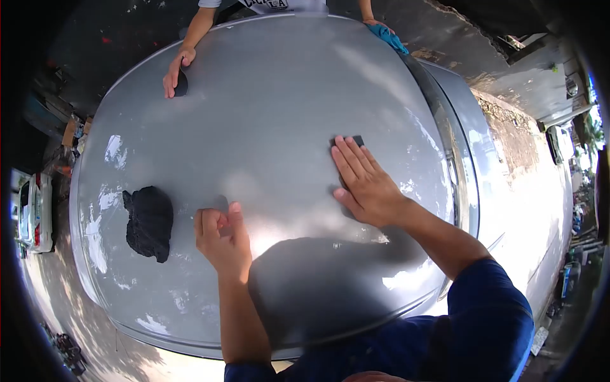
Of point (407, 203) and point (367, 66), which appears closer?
point (407, 203)

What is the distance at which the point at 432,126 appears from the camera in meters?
0.437

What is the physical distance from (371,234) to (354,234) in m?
0.040

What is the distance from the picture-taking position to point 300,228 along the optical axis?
34.6 centimetres

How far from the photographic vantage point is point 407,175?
0.419 meters

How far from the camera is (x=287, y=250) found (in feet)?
1.119

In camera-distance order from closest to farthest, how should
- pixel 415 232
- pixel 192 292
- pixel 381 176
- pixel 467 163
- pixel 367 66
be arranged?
1. pixel 415 232
2. pixel 381 176
3. pixel 367 66
4. pixel 467 163
5. pixel 192 292

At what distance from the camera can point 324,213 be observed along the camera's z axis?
352mm

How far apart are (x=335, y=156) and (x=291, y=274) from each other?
0.767 feet

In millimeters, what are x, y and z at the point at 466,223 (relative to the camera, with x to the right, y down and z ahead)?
(753, 142, 726)

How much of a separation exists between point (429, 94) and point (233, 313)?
1100 millimetres

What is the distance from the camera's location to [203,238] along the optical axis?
256 millimetres

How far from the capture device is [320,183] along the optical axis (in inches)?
13.94

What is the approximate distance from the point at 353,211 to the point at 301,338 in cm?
28.3

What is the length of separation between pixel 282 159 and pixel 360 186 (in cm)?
15.1

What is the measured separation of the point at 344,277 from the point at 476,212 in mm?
893

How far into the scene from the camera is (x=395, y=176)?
1.340ft

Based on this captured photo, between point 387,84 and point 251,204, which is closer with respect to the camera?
point 251,204

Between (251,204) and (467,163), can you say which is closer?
(251,204)

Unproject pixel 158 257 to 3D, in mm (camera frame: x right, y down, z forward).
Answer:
(-324, 133, 305)

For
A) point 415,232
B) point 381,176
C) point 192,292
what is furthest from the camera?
point 192,292

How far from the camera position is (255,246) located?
340 millimetres

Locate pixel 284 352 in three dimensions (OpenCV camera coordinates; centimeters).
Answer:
(-5.8, 33.6, 31.6)
